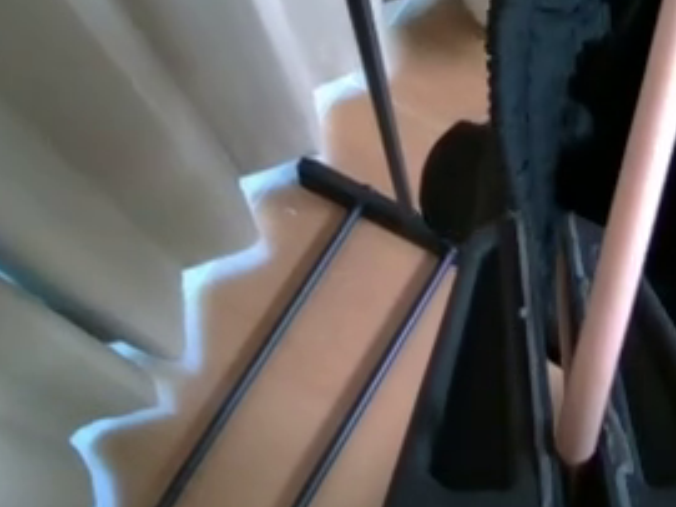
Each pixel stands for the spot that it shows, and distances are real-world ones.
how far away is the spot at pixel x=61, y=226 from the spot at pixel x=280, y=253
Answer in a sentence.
Measured in 3D, the distance from the spot at pixel x=280, y=253 to the spot at pixel x=61, y=226 is 456 mm.
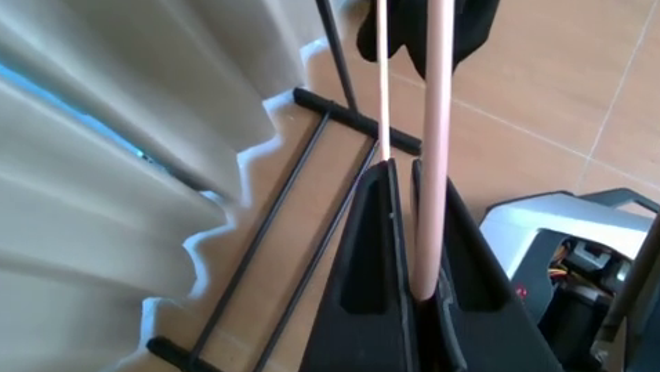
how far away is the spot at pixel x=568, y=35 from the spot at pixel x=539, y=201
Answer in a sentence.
Measured in 3D, the distance from the spot at pixel x=539, y=201 to the spot at pixel x=568, y=35 is 653 mm.
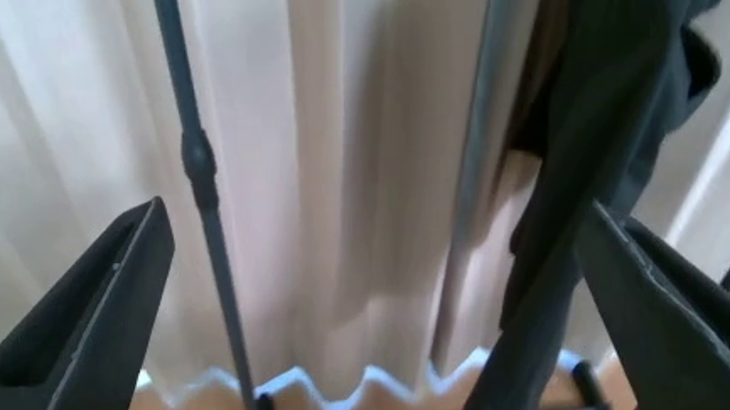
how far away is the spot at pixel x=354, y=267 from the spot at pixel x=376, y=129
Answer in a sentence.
Measured in 3D, the distance from the spot at pixel x=376, y=129 to the spot at pixel x=354, y=267 is 284 mm.
